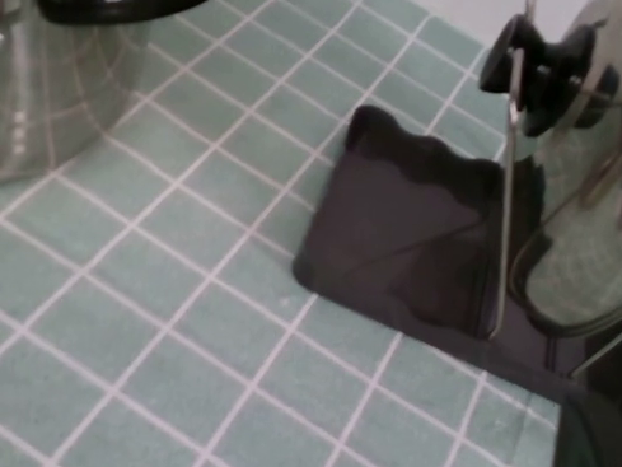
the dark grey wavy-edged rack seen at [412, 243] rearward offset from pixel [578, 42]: 10.2 cm.
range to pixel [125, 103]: 42.8 cm.
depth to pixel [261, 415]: 35.2 cm.
